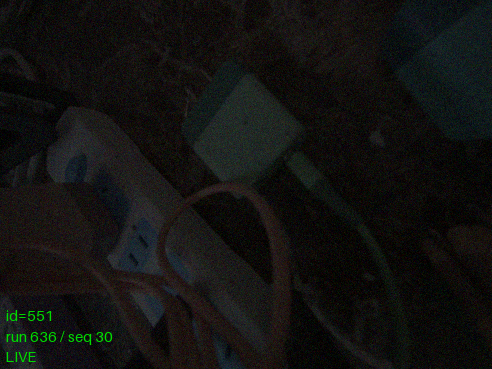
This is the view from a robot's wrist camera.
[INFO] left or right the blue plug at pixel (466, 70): right
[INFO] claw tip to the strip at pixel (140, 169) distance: 3 inches
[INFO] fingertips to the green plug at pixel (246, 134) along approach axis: 1 inch
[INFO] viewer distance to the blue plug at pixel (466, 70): 2 inches
